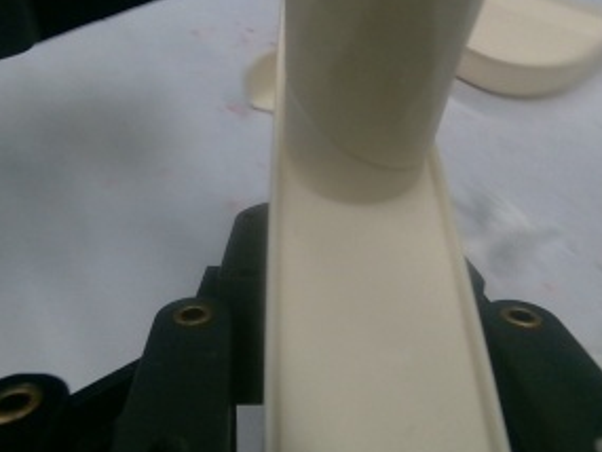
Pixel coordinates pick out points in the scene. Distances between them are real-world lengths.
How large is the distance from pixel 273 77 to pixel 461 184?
0.320ft

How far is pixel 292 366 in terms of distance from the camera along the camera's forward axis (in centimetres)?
6.9

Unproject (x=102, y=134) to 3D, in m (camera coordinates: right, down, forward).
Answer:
(-0.094, -0.044, 0.217)

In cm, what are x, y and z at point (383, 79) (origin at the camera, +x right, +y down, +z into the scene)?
(1.3, -2.4, 7.5)

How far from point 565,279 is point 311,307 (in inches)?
4.68

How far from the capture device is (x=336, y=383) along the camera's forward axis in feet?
0.220

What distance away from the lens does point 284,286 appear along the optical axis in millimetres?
77

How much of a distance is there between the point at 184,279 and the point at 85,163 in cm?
8.3

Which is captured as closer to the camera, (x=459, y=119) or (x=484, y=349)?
(x=484, y=349)

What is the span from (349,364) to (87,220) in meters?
0.151

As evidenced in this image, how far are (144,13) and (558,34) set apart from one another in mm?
236

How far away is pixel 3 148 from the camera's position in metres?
0.215

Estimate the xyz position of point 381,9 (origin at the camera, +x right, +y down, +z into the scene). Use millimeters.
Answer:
(12, -31, 67)

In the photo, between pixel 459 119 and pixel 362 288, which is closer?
pixel 362 288

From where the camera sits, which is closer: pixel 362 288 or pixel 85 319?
pixel 362 288

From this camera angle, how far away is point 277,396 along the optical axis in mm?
66

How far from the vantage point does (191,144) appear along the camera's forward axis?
208mm

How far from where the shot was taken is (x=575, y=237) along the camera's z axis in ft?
0.544

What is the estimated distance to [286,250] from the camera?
82 millimetres

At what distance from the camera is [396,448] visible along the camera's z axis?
0.200 feet

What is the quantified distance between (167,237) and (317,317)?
0.117 m

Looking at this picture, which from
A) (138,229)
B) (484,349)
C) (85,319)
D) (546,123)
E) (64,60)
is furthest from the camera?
(64,60)

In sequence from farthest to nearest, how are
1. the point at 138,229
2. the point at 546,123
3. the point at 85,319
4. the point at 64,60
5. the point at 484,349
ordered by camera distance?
1. the point at 64,60
2. the point at 546,123
3. the point at 138,229
4. the point at 85,319
5. the point at 484,349
